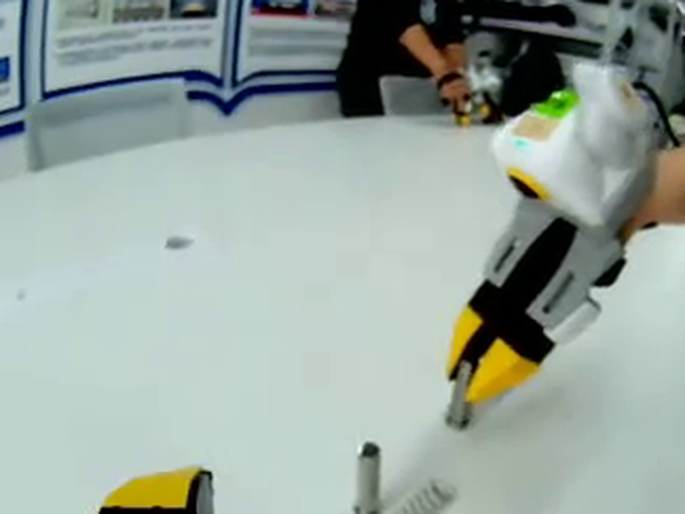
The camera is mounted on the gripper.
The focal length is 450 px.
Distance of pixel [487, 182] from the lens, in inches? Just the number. 32.3
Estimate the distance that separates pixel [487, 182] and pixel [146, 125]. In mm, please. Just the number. 805
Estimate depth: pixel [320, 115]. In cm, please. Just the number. 267.2
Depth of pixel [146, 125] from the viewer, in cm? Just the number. 99.7
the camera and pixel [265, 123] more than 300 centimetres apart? No.
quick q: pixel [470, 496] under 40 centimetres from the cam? Yes.
